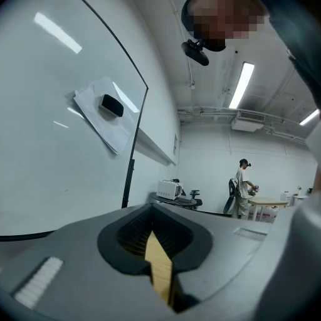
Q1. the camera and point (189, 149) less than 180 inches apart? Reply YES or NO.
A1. YES

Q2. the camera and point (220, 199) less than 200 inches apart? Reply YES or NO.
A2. YES

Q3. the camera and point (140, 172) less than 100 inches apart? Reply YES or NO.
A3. YES

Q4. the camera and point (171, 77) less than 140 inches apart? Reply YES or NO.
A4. YES

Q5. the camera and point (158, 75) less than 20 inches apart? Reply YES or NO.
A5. NO

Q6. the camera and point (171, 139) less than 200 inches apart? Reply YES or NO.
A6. YES

